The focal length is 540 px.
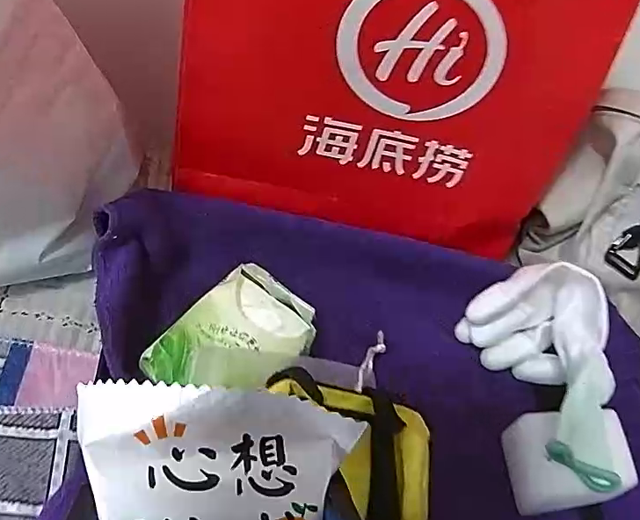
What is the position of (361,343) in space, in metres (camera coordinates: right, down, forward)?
(0.024, 0.047, 0.306)

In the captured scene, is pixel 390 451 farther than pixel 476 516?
No

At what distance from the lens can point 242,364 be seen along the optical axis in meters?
0.235

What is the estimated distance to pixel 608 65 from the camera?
0.853ft

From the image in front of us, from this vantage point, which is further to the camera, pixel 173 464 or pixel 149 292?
pixel 149 292

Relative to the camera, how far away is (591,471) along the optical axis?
0.777 feet

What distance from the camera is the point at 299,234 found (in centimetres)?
31.6

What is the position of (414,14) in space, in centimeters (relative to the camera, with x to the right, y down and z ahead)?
(4.9, -11.8, 23.8)

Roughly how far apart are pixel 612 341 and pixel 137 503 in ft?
1.143

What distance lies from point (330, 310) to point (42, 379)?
165 millimetres

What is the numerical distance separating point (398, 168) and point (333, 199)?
43mm

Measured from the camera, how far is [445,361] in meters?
0.317

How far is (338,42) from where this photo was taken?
247mm

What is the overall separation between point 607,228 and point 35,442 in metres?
0.386

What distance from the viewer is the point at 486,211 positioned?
32.9cm

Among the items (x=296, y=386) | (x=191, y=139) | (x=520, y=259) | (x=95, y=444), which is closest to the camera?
(x=95, y=444)

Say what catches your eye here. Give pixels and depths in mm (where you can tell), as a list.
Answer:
- white block [537, 480]: 253 mm
- red paper bag [396, 34]: 245 mm
- green tissue pack [231, 322]: 251 mm
- mint-green strip [585, 400]
- white snack packet [210, 516]: 97 mm

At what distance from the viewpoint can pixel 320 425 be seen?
11.3 cm
